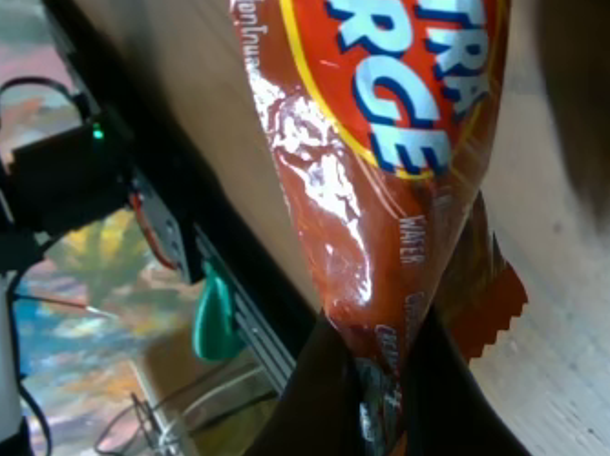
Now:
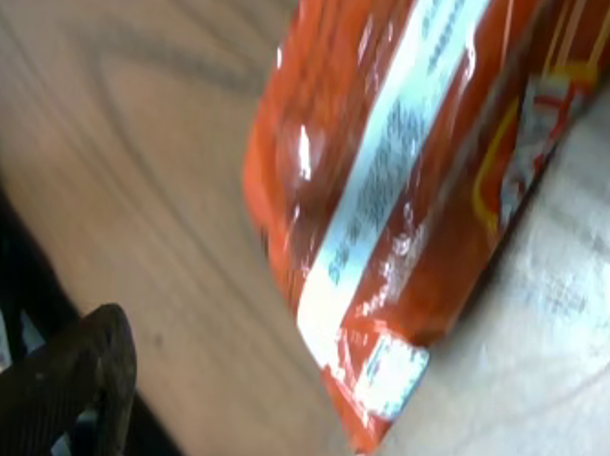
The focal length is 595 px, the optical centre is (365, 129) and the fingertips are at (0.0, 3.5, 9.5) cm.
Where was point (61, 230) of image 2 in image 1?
[225, 144]
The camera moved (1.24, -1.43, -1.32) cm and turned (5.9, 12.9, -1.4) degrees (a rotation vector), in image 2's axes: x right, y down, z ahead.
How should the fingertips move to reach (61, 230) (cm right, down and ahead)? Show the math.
Same point in image 1: (225, 144)
Lens distortion: small
Corrected for the turn = (225, 144) rotated by (-5.9, -12.9, 1.4) degrees = (70, 204)
Parallax in y = 204 - 230 = -26 px
Pixels from centre = 204 - 129 = 75 px
Depth = (focal length · move down - pixels from centre · move ahead) / parallax = (595 · (-1.43) - 75 · (-1.32)) / (-26) = (-850.85 - (-99)) / (-26) = -751.85 / (-26) = 28.9 cm
Right of the camera ≈ -14.9 cm
Down from the camera ≈ 5.0 cm
From the fingertips = (right, down, depth) - fingertips = (-14.9, 5.0, 28.9) - (0.0, 3.5, 9.5) = (-14.9, 1.5, 19.4) cm
Between the fingers? no
